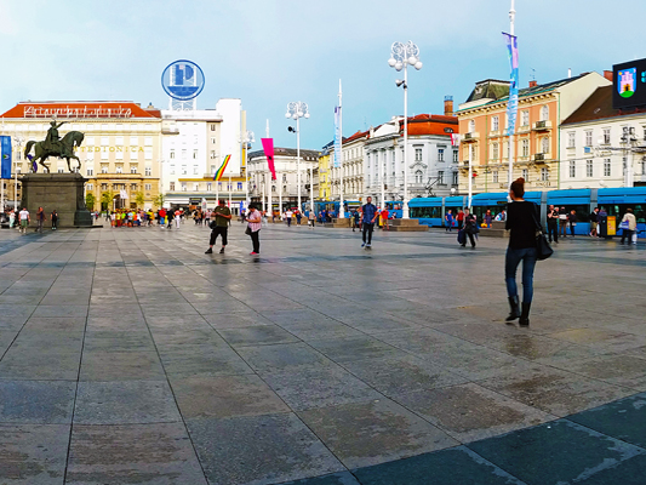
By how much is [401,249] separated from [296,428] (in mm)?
16946

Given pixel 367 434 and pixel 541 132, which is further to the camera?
pixel 541 132

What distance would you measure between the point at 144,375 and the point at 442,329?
11.0 ft

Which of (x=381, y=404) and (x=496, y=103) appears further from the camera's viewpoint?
(x=496, y=103)

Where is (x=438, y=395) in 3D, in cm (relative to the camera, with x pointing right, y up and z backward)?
(83, -111, -466)

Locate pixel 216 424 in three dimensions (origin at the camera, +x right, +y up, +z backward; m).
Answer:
(-0.67, -1.15, -4.06)

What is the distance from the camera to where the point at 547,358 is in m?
5.80

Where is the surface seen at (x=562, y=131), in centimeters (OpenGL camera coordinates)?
(2341, 1082, -6305)

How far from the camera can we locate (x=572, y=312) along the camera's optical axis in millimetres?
8238

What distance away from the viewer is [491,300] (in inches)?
367

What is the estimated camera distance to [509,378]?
16.8ft

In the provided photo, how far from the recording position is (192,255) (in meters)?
18.4

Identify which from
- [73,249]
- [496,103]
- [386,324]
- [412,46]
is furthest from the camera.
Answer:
[496,103]

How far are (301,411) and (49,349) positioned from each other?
291 cm

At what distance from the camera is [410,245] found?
75.2 ft

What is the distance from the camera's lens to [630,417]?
4.14 m

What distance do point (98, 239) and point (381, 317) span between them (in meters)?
22.9

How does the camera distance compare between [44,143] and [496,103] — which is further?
[496,103]

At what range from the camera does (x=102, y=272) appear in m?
13.3

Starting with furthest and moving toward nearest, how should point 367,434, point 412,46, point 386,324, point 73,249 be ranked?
point 412,46 > point 73,249 > point 386,324 > point 367,434

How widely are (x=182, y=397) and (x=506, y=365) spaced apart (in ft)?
8.98

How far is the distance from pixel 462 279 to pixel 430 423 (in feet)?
26.6

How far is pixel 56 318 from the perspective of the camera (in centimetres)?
764
